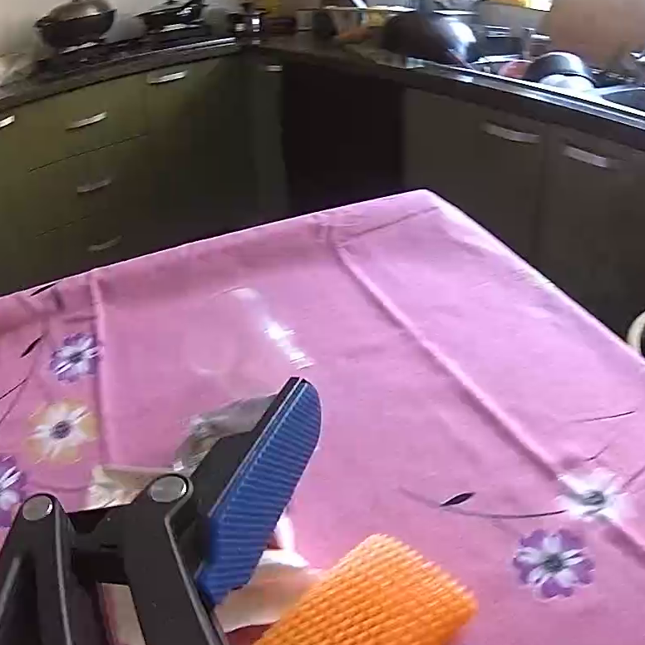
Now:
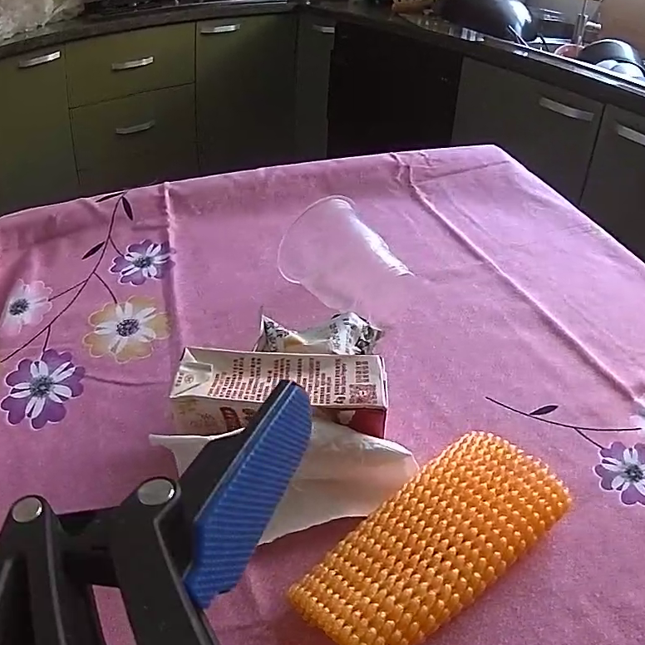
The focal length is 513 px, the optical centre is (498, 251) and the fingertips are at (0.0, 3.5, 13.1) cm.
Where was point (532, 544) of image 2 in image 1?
out of view
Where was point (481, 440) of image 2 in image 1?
[380, 546]
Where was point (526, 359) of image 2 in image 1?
[442, 442]
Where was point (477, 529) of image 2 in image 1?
[373, 641]
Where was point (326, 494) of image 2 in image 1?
[237, 601]
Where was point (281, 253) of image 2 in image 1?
[200, 341]
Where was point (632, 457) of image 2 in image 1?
[554, 545]
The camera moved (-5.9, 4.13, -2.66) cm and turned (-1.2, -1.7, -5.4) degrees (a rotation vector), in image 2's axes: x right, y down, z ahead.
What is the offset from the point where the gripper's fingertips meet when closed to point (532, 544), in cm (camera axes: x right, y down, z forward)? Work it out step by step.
In image 1: out of view, so can't triangulate
Depth ≈ 21.7 cm
Right of the camera ≈ 1.6 cm
Down from the camera ≈ 14.1 cm
From the fingertips = (right, down, depth) − fingertips = (1.6, 14.1, 21.7) − (0.0, 3.5, 13.1) = (1.6, 10.6, 8.6) cm
Is that point where the fingertips would close? no
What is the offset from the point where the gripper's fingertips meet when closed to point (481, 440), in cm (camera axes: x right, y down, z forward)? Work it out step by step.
In image 1: (380, 546)
Lens distortion: too large to triangulate
Depth ≈ 26.2 cm
Right of the camera ≈ -0.9 cm
Down from the camera ≈ 10.1 cm
From the fingertips = (right, down, depth) − fingertips = (-0.9, 10.1, 26.2) − (0.0, 3.5, 13.1) = (-0.9, 6.6, 13.1) cm
Is that point where the fingertips would close? no
